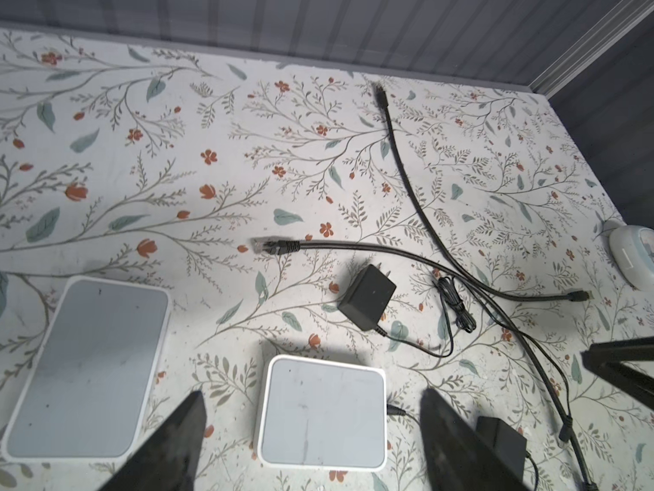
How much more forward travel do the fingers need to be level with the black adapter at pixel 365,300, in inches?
6
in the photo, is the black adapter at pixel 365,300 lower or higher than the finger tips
higher
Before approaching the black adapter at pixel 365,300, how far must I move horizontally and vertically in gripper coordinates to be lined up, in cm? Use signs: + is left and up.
[-5, -8]
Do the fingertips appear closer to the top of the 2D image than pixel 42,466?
yes
